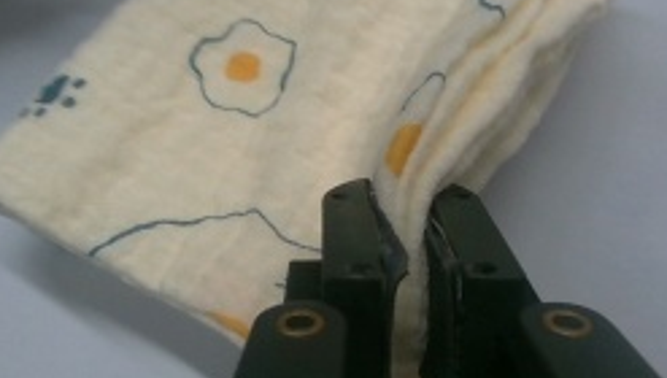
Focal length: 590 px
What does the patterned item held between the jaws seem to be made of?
It seems to be made of a soft, crinkly woven fabric, such as cotton.

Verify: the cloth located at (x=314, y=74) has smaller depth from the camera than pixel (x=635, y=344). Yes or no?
No

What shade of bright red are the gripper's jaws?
The gripper's jaws are not red; they are black.

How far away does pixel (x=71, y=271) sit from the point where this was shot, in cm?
17.5 cm

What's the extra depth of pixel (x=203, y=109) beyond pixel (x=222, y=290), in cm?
3.3 cm

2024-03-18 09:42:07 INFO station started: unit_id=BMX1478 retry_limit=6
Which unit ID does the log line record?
BMX1478

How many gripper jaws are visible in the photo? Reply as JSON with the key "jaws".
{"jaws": 2}

